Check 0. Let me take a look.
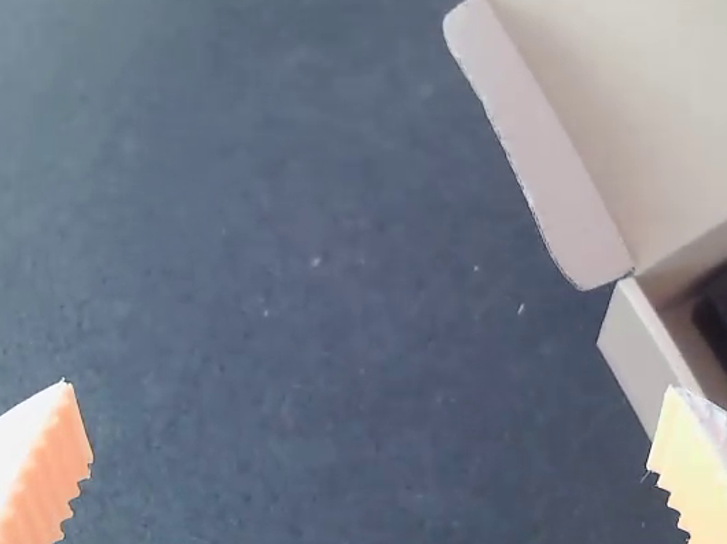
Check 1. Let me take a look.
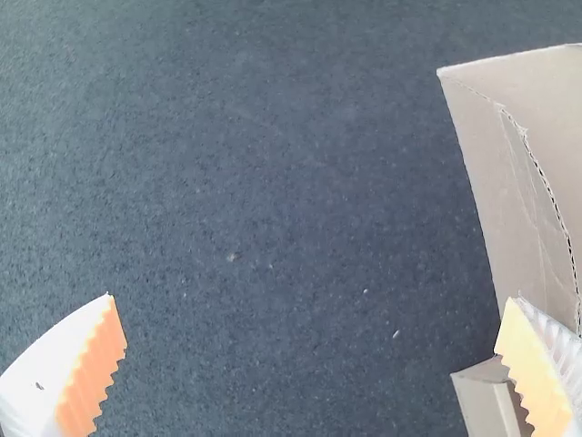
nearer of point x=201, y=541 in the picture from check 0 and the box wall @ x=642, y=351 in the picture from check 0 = the box wall @ x=642, y=351 in the picture from check 0
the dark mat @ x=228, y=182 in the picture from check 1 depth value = 304mm
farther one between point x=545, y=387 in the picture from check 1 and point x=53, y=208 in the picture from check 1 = point x=53, y=208 in the picture from check 1
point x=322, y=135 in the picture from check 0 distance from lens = 412mm
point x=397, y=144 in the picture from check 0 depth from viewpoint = 401mm
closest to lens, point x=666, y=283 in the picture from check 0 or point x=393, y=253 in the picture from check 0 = point x=666, y=283 in the picture from check 0
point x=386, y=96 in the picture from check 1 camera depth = 314mm
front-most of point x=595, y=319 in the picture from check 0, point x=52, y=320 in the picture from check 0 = point x=595, y=319 in the picture from check 0
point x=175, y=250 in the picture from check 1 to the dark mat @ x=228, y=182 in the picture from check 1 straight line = 53mm
